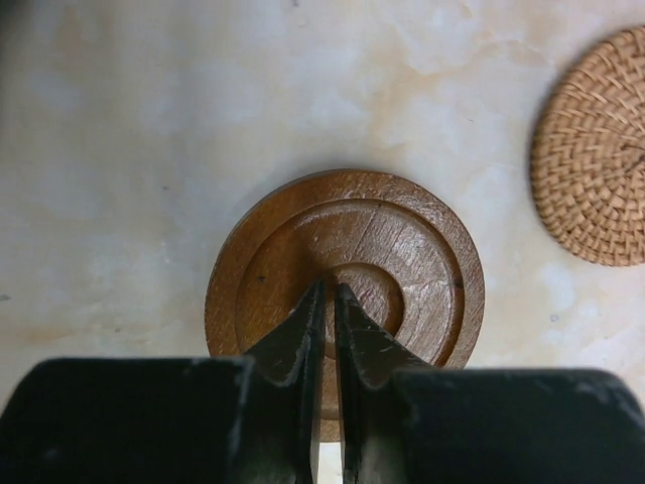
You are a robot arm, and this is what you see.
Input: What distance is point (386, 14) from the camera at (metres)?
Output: 0.14 m
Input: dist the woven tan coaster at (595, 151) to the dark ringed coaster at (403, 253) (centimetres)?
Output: 9 cm
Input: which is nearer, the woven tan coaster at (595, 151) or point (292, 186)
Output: Point (292, 186)
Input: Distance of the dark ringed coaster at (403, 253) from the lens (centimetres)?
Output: 15 cm
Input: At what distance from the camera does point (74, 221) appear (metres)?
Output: 0.14 m
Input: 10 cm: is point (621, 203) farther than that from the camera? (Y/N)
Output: Y
